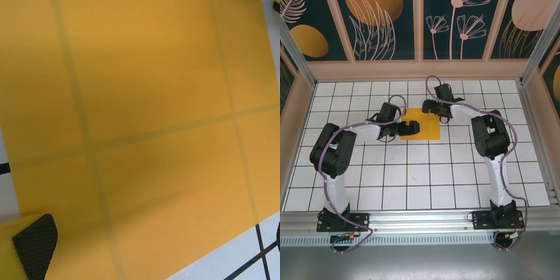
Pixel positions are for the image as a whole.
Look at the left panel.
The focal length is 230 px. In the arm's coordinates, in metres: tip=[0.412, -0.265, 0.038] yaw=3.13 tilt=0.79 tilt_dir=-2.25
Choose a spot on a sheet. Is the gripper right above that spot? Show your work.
Sheet: pixel (153, 117)
Where the gripper would land: (137, 214)
Error right in the image ≈ 0.008 m
Error up in the image ≈ 0.050 m
Image right, in the arm's axes = (cos(yaw), sin(yaw)) = (cos(3.13), sin(3.13)) = (-1.000, 0.012)
Image up, in the arm's axes = (-sin(yaw), cos(yaw)) = (-0.012, -1.000)
Move = error right * image right + error up * image up = 0.008 * (-1.000, 0.012) + 0.050 * (-0.012, -1.000) = (-0.009, -0.050) m
Target = tip + move = (0.412, -0.265) + (-0.009, -0.050) = (0.403, -0.315) m
Distance to move = sqrt((-0.009)^2 + (-0.050)^2) = 0.051 m
Lined up (within 0.02 m)? 0.051 >= 0.02, so no
